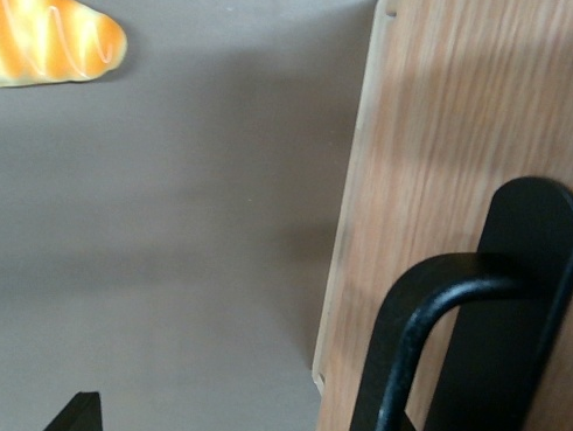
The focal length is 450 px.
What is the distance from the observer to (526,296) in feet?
0.40

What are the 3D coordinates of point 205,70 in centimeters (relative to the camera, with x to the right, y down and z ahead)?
(-5.8, -10.4, 32.5)

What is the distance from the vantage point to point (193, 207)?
0.35m

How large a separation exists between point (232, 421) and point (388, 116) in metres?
0.35

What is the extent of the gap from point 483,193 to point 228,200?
0.24 m

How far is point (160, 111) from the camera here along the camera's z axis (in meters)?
0.33

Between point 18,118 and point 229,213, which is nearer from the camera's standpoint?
point 18,118

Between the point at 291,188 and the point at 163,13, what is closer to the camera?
the point at 163,13

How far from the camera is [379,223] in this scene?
0.670 feet

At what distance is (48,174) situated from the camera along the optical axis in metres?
0.32

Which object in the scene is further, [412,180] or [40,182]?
[40,182]

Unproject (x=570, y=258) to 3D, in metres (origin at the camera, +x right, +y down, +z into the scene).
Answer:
(0.070, 0.011, 0.114)

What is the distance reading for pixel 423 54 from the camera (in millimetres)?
189

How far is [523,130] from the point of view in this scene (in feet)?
0.45

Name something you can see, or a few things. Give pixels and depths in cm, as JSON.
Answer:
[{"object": "handle bar", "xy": [398, 327], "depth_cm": 11.7}]

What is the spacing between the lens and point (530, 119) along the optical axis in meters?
0.13

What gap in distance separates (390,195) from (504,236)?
7.2 centimetres

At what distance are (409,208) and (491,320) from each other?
6.4cm
